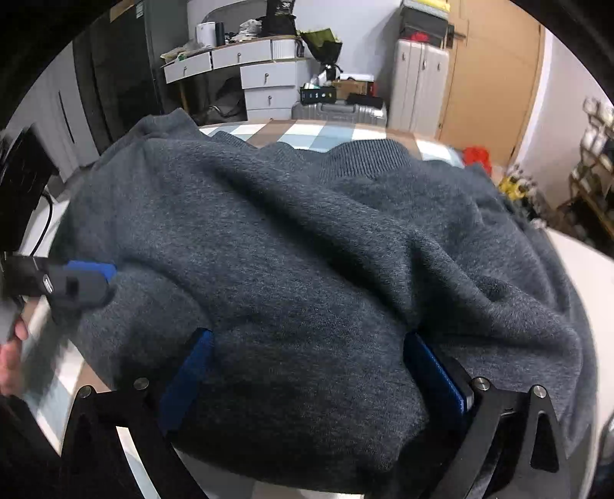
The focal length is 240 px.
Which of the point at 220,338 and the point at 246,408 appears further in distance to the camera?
the point at 220,338

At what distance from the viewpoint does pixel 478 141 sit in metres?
1.294

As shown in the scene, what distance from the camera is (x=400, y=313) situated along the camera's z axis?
0.101 meters

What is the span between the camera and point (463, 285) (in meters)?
0.088

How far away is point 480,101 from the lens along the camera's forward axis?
1037mm

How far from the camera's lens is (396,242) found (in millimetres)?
97

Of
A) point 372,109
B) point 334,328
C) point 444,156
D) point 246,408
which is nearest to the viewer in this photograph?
point 246,408

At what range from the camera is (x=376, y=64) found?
1074 mm

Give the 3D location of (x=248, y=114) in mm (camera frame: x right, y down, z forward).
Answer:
(-376, -895, 1183)

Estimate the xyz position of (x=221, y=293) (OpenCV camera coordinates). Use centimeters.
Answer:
(-4.1, 1.4, 10.2)

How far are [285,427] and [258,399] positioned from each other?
0.59 inches

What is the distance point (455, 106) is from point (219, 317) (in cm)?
186.1

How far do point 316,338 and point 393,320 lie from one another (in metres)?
0.037

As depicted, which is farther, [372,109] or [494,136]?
[494,136]

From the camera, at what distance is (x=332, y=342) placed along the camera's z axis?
9.3 centimetres

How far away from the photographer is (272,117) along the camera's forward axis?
3.895 ft

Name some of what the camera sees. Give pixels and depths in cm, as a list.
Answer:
- sweater (307,250): 10.7 cm
